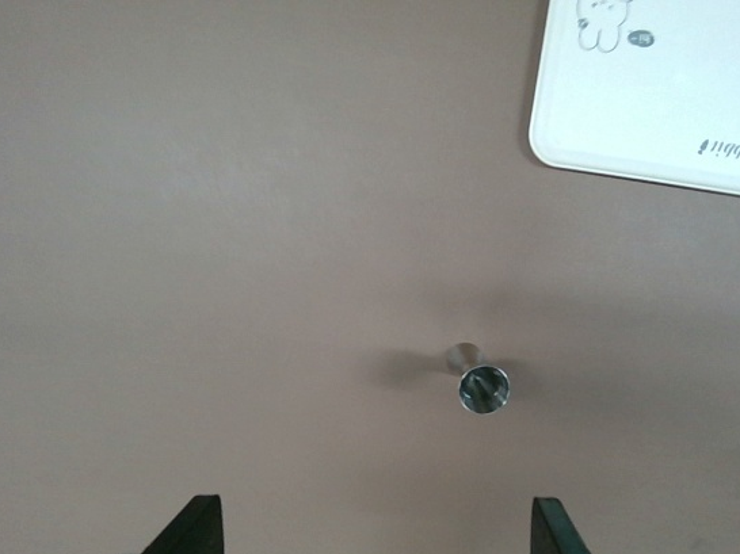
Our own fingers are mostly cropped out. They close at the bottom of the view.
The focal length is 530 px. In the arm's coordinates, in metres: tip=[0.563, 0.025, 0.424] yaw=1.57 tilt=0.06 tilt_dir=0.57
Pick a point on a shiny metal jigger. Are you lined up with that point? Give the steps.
Shiny metal jigger: pixel (484, 385)
Going straight down, the gripper lands at: (387, 333)
Offset right in the image ≈ 0.090 m
Offset up in the image ≈ -0.035 m
Image right, in the arm's axes = (cos(yaw), sin(yaw)) = (cos(1.57), sin(1.57)) = (0.001, 1.000)
Image up, in the arm's axes = (-sin(yaw), cos(yaw)) = (-1.000, 0.001)
Move = offset right × image right + offset up × image up = 0.090 × (0.001, 1.000) + (-0.035) × (-1.000, 0.001) = (0.035, 0.090) m
Target = tip + move = (0.563, 0.025) + (0.035, 0.090) = (0.598, 0.115) m
Distance to move = √(0.035² + 0.090²) = 0.097 m
Lined up (within 0.02 m)? 0.097 ≥ 0.02, so no
